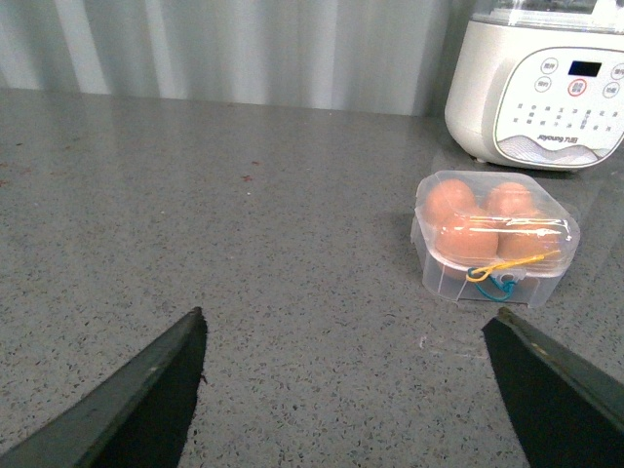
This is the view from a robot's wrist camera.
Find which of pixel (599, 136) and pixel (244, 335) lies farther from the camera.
pixel (599, 136)

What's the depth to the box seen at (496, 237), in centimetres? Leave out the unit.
26.2

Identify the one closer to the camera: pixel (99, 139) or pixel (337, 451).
pixel (337, 451)

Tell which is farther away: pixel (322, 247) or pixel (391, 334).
pixel (322, 247)

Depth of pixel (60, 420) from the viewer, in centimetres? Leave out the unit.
6.2

